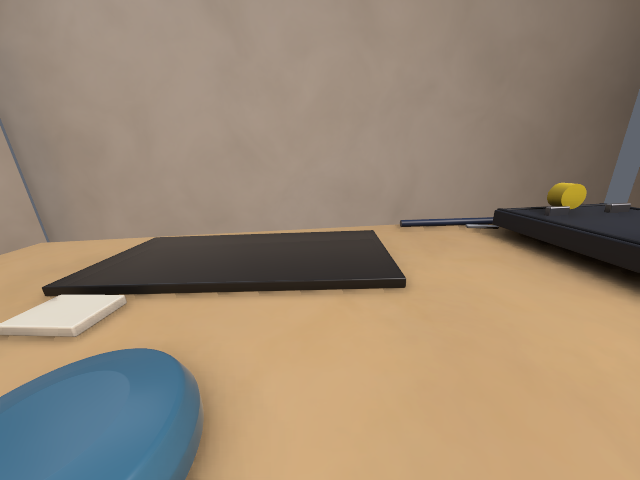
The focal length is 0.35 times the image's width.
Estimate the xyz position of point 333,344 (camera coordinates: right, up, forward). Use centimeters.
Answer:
(1.0, -7.5, 17.4)

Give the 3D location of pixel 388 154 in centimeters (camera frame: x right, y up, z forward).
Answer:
(37.7, 47.1, 134.0)

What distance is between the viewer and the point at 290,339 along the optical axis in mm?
180

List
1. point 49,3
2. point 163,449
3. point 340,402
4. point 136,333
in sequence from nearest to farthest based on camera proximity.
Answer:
point 163,449, point 340,402, point 136,333, point 49,3

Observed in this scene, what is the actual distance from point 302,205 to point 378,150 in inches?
20.36

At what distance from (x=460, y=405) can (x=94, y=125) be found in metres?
1.780

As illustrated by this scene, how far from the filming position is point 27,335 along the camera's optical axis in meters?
0.196

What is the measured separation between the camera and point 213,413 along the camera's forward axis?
12.9cm

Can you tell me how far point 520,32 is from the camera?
119.3 cm

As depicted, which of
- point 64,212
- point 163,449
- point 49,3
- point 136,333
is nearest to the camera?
point 163,449

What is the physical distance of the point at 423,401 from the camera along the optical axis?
130 mm

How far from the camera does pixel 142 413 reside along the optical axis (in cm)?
9.7

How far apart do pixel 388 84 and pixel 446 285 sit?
51.80 inches

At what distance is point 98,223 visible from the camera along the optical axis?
1386 mm

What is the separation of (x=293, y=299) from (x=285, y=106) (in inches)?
49.83

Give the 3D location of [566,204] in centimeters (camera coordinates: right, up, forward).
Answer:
(35.7, 5.1, 35.2)

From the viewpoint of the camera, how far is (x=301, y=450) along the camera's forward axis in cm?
11.0

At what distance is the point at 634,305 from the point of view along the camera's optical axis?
0.663 feet

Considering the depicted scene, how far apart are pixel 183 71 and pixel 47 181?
0.955 metres

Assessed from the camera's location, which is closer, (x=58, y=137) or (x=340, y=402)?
(x=340, y=402)

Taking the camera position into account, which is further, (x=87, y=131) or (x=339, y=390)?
(x=87, y=131)

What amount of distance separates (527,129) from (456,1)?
73.9 centimetres

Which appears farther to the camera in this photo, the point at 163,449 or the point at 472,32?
the point at 472,32
